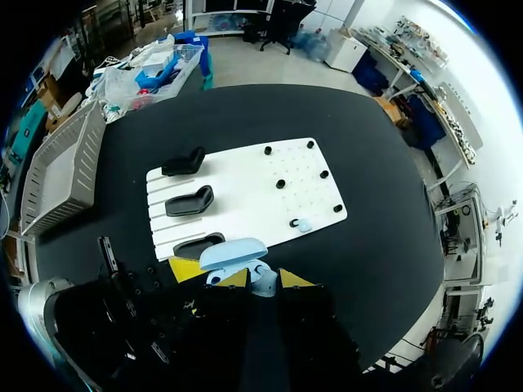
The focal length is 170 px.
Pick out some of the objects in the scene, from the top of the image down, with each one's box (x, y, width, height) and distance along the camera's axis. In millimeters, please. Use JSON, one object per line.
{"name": "cardboard box", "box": [373, 96, 29, 27], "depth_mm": 1421}
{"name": "white plastic board", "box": [146, 138, 201, 123], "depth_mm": 253}

